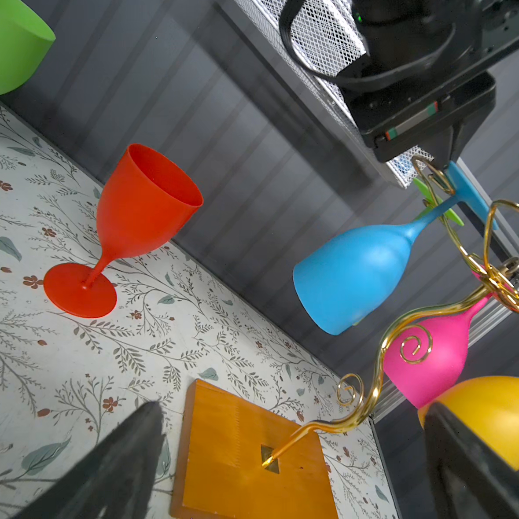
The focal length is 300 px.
With 10 cm more along my pointing direction, would I still be short of the red plastic goblet at [152, 198]? Yes or no?
Answer: yes
How far the fingers are from the tabletop covering at [14, 382], in cm?
Answer: 26.6
In the gripper frame, how far must I translate up or down so I'm aligned with the red plastic goblet at [152, 198], in cm? Positive means up.
Answer: 0.4
In the left-right direction, how far is the red plastic goblet at [152, 198] from the fingers, in cm? Use signs: + is right.
Answer: -12.5
